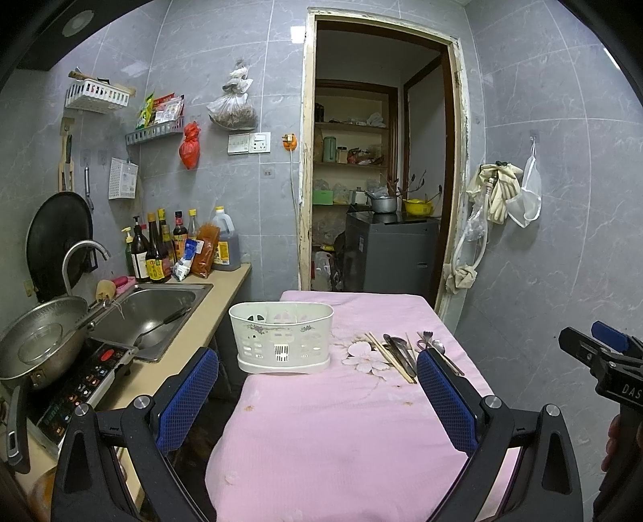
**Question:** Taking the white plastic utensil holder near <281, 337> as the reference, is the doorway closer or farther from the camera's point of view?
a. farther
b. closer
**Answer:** a. farther

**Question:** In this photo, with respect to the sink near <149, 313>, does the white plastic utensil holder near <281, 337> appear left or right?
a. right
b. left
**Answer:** a. right

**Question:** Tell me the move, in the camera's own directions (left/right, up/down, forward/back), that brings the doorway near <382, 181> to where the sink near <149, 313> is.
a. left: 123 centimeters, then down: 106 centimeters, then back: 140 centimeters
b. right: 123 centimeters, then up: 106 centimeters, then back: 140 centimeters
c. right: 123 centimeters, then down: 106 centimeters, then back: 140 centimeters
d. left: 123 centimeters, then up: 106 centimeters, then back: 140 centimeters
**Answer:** a. left: 123 centimeters, then down: 106 centimeters, then back: 140 centimeters

